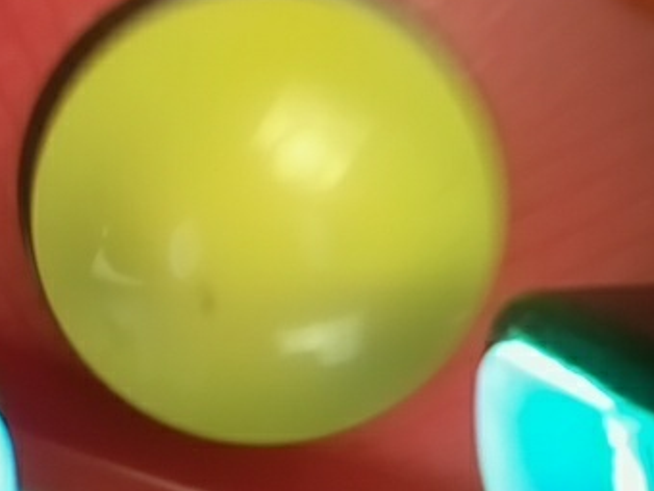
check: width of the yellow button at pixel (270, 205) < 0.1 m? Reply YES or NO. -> YES.
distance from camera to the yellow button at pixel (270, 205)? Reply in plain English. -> Judging by eye, the yellow button at pixel (270, 205) is 0.089 m from the camera.
